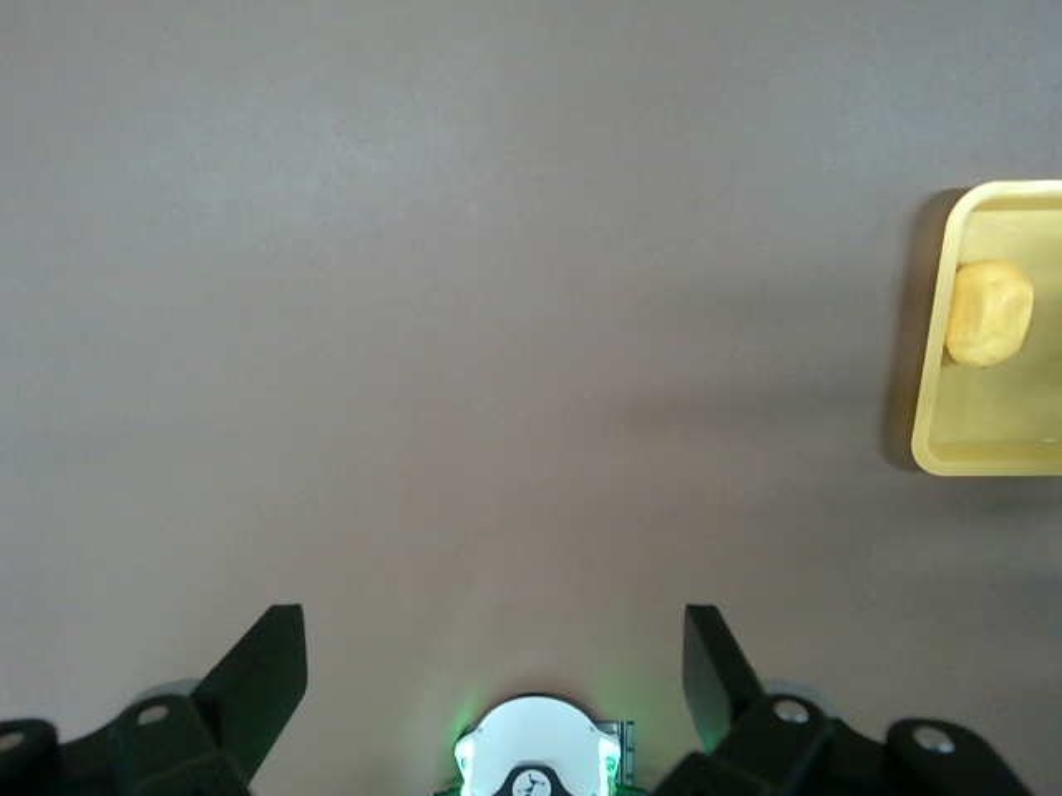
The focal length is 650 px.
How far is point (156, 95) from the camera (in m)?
0.541
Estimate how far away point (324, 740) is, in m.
0.722
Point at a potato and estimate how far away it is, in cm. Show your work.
Location: (989, 314)
Endpoints: (981, 368), (998, 261)
Size in the image = sqrt((998 - 981)^2 + (368 - 261)^2) = 108 px
Actual size: about 8.9 cm
Distance = focal length * actual size / size in the image = 650 * 8.9 / 108 = 53.6 cm
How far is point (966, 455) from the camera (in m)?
0.598
